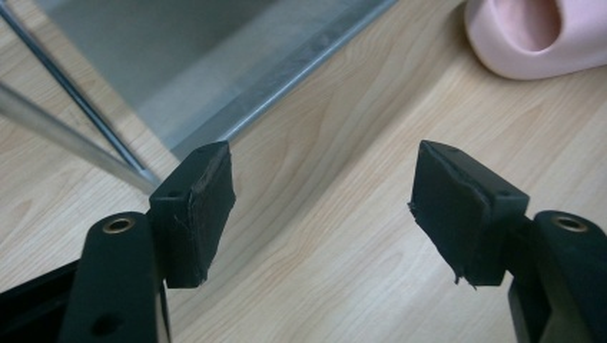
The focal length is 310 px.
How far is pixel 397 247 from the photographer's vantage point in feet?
0.786

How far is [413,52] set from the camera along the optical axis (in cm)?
29.3

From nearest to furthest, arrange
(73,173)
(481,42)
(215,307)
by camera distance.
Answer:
(215,307) < (73,173) < (481,42)

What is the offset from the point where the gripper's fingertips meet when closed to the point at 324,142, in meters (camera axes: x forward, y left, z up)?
(0.155, -0.013, 0.020)

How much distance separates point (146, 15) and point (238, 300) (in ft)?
0.888

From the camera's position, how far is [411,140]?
26.6 cm

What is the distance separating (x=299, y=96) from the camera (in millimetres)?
274

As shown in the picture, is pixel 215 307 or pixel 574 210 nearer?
pixel 215 307

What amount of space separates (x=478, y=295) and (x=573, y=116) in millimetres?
189

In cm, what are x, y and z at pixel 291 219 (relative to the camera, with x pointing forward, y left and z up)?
(24.3, 1.0, -3.7)

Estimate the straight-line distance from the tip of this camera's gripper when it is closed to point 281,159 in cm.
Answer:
15.1

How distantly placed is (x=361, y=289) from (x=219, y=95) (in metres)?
0.197

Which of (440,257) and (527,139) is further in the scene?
(527,139)

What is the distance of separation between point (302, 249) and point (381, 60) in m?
0.186

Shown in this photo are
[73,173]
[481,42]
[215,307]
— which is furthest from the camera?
[481,42]

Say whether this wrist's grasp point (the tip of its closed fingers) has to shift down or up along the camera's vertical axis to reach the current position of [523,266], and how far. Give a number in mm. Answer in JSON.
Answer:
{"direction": "down", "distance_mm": 26}

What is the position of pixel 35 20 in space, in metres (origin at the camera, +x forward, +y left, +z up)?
(0.283, 0.246, 0.139)

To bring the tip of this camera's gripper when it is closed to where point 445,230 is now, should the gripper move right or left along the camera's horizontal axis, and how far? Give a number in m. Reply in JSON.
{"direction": "right", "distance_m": 0.036}

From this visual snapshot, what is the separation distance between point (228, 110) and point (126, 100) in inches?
3.47

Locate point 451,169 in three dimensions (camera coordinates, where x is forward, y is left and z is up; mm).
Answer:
(89, -42, 1)

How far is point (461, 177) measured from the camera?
0.085 meters

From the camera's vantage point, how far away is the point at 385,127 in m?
0.269

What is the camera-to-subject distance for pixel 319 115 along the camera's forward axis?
27.0 centimetres

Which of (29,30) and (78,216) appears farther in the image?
(29,30)

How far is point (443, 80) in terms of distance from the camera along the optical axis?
286 millimetres

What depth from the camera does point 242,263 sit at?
232mm

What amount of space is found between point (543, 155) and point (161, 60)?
34.7cm
